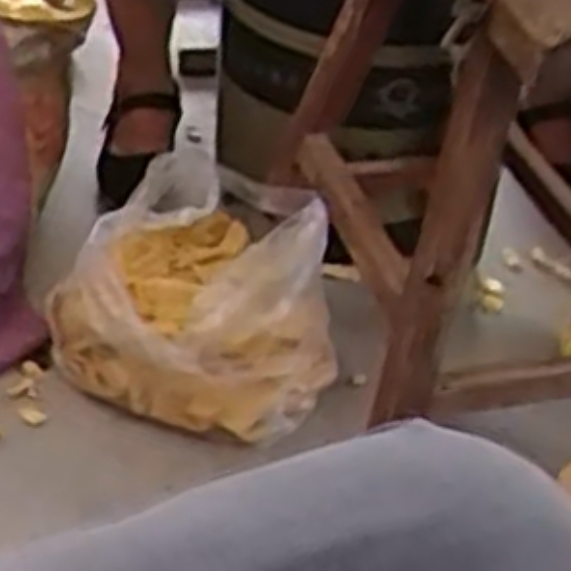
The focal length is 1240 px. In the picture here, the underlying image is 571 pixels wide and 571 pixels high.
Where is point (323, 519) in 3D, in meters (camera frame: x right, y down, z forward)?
(0.011, 0.068, 0.356)

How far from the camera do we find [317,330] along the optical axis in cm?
111.4

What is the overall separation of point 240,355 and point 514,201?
389 mm

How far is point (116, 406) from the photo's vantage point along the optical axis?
108.5cm

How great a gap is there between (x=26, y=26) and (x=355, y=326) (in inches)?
17.51

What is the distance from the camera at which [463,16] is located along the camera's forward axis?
0.84 meters

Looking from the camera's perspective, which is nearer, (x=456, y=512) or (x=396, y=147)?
(x=456, y=512)

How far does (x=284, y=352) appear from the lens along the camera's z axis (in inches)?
43.59

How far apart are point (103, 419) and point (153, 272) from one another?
0.15 metres

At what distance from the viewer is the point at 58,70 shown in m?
1.27

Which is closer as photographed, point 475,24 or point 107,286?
point 475,24

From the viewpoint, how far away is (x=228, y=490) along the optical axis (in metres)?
0.37

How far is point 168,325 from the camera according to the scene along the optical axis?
108.3 centimetres

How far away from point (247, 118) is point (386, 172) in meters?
0.15

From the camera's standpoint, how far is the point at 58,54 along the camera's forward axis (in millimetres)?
1278

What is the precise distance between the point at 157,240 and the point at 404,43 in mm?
293

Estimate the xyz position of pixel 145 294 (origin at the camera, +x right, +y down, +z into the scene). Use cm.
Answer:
(-12.6, 0.8, 111.4)

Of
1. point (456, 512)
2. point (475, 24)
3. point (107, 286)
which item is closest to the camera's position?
point (456, 512)

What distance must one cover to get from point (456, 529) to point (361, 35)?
817mm

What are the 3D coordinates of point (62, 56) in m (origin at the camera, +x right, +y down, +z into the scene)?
(-0.227, -0.230, 1.279)

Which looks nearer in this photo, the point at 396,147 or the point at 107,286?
the point at 107,286

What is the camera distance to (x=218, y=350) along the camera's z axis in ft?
3.37

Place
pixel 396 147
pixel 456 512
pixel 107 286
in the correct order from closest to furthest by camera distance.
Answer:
1. pixel 456 512
2. pixel 107 286
3. pixel 396 147
